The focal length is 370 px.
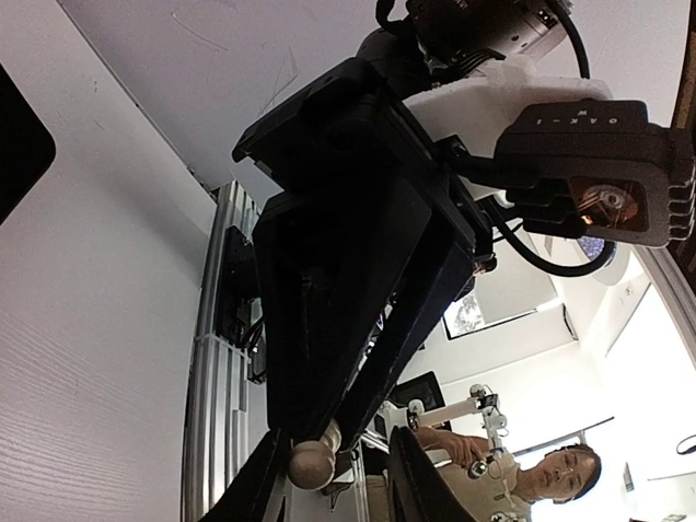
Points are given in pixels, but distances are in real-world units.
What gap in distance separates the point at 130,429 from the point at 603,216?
0.394 meters

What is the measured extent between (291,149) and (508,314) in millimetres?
4125

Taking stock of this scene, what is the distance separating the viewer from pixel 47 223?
0.884ft

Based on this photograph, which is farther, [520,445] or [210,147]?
[520,445]

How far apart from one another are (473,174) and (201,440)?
41.3cm

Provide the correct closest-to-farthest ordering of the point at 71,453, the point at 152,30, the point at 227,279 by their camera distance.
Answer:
the point at 71,453
the point at 152,30
the point at 227,279

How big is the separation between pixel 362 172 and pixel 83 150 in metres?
0.387

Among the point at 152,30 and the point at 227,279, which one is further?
the point at 227,279

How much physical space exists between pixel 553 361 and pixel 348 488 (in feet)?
11.763

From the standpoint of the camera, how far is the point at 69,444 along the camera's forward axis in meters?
0.224

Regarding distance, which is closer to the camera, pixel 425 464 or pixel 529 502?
pixel 425 464

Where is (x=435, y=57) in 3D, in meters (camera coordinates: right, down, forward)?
(0.040, -0.092, 0.149)

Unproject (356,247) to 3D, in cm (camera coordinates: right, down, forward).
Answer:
(0.2, -0.4, 10.0)

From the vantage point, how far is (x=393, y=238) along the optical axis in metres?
0.101

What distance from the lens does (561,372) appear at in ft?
11.033

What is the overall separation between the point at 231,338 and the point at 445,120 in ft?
1.505

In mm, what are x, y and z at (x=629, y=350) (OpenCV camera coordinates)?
(2536, 814, 2623)

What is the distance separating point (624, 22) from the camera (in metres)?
0.405

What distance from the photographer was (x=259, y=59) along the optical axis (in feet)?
1.517

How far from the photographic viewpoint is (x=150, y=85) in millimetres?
450

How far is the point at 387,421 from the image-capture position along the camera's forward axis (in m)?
1.052

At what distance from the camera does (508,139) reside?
0.088 metres

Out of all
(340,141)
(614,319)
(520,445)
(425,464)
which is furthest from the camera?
(520,445)
